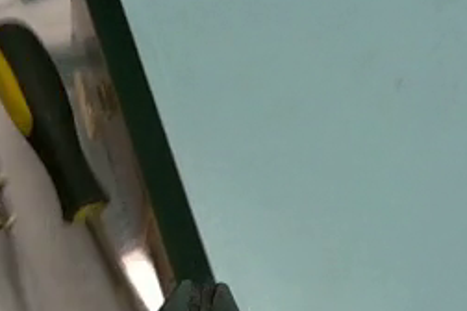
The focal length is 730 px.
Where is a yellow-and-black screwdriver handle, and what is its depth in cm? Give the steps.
Position in the image: (25, 78)
Endpoints: (21, 132), (70, 108)
Apparent span = sqrt((70 - 21)**2 + (132 - 108)**2) = 55 px
Real span ~ 2.7 cm
Distance = focal length * real span / apparent span = 730 * 2.7 / 55 = 35.8 cm
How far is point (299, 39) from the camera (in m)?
0.33
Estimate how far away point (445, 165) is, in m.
0.32
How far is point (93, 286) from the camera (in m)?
0.51
